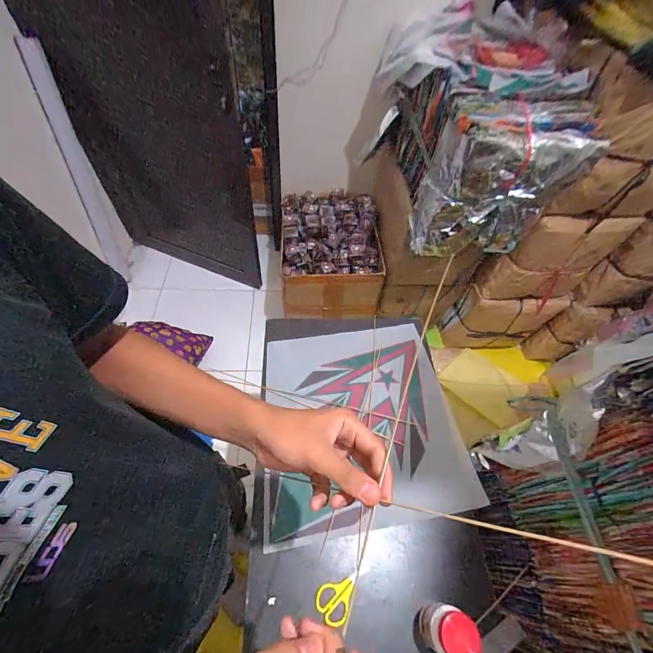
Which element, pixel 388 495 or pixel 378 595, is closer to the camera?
pixel 388 495

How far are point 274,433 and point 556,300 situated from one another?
61.61 inches

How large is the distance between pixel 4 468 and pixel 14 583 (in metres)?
0.068

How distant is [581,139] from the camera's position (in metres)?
0.833

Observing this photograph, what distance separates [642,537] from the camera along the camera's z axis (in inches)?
16.07

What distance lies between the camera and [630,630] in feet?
1.375

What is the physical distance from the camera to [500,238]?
104.9 centimetres

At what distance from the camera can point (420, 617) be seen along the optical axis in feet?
1.566

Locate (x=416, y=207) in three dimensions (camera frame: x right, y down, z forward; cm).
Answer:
(30.0, -39.8, 110.8)

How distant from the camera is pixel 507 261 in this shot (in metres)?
1.227

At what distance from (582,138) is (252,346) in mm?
1642

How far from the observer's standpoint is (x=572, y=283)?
137.2 centimetres

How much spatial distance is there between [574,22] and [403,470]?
113.3 centimetres

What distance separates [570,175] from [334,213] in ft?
2.884

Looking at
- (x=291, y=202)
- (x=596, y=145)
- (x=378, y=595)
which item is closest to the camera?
(x=378, y=595)

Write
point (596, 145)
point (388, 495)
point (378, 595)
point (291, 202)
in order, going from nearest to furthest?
point (388, 495) → point (378, 595) → point (596, 145) → point (291, 202)

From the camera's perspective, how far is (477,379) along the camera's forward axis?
5.089 feet

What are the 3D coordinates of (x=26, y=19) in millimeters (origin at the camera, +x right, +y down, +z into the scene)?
(-1039, -1056, 1109)

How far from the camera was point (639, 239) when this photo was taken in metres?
1.181

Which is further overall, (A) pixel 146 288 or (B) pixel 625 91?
(A) pixel 146 288

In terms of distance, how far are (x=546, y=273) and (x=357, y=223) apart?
2.538ft

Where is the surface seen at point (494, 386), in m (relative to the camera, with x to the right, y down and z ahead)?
(0.781, 0.282, 1.523)

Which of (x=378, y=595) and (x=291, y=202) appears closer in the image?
(x=378, y=595)
